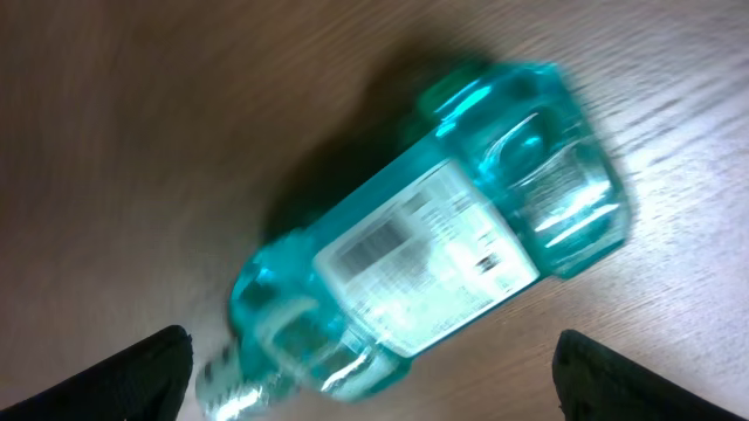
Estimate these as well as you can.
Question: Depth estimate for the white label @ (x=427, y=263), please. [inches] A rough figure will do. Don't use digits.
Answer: Five inches.

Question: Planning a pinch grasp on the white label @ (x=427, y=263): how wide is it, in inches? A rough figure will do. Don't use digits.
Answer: Two inches.

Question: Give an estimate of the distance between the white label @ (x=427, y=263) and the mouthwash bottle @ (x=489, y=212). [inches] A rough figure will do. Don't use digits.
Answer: One inch.

